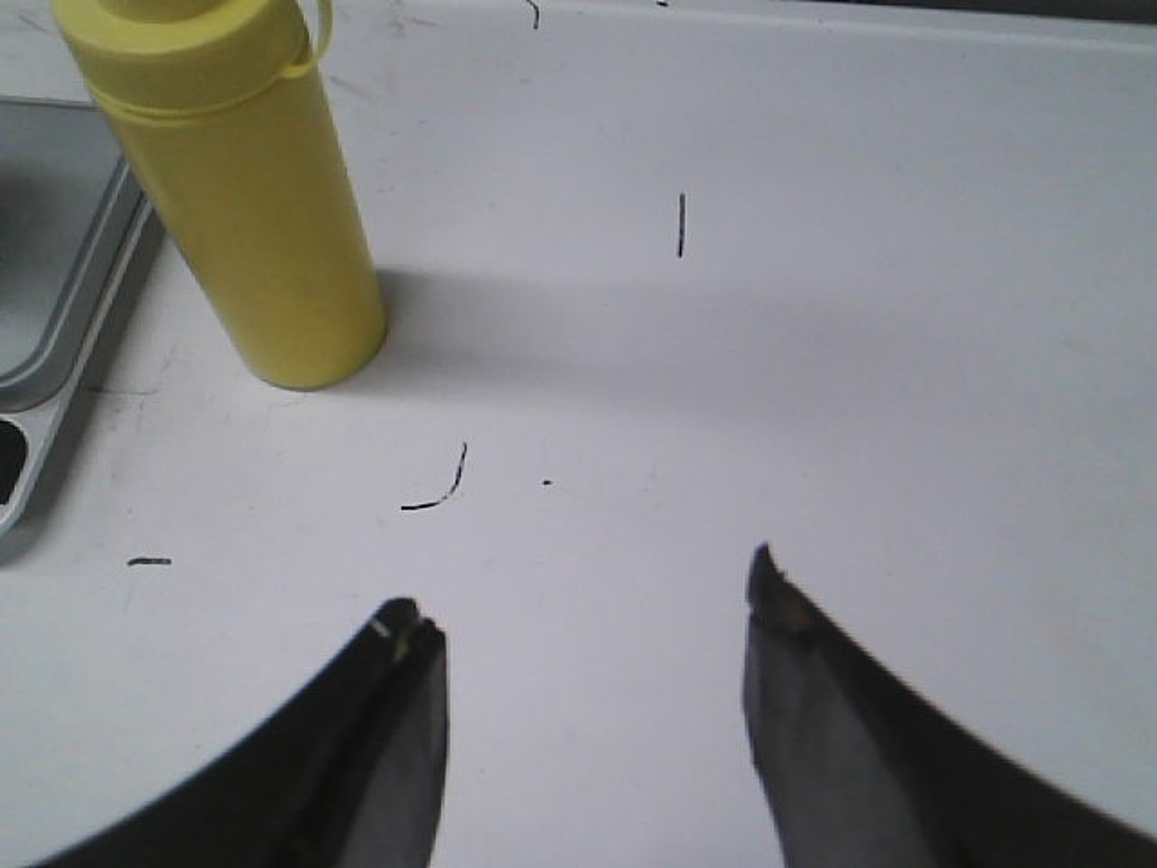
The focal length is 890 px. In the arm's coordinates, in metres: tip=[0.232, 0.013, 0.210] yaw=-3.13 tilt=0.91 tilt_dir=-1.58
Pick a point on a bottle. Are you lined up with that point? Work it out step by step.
Bottle: at (206, 85)
Spot straight below the gripper: (585, 840)
Gap right in the picture ≈ -0.098 m
Gap up in the picture ≈ 0.165 m
Picture right, in the arm's axes = (cos(yaw), sin(yaw)) = (cos(-3.13), sin(-3.13)) = (-1.000, -0.012)
Picture up, in the arm's axes = (-sin(yaw), cos(yaw)) = (0.012, -1.000)
Move = gap right · picture right + gap up · picture up = -0.098 · (-1.000, -0.012) + 0.165 · (0.012, -1.000) = (0.100, -0.164) m
Goal = tip + move = (0.232, 0.013) + (0.100, -0.164) = (0.332, -0.151) m
Distance to move = √(0.100² + (-0.164)²) = 0.192 m
Lined up (within 0.02 m)? 0.192 ≥ 0.02, so no
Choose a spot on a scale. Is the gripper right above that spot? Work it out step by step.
Scale: at (75, 207)
Spot straight below the gripper: (585, 840)
Gap right in the picture ≈ -0.201 m
Gap up in the picture ≈ 0.229 m
Picture right, in the arm's axes = (cos(yaw), sin(yaw)) = (cos(-3.13), sin(-3.13)) = (-1.000, -0.012)
Picture up, in the arm's axes = (-sin(yaw), cos(yaw)) = (0.012, -1.000)
Move = gap right · picture right + gap up · picture up = -0.201 · (-1.000, -0.012) + 0.229 · (0.012, -1.000) = (0.204, -0.227) m
Goal = tip + move = (0.232, 0.013) + (0.204, -0.227) = (0.436, -0.214) m
Distance to move = √(0.204² + (-0.227)²) = 0.305 m
Lined up (within 0.02 m)? 0.305 ≥ 0.02, so no
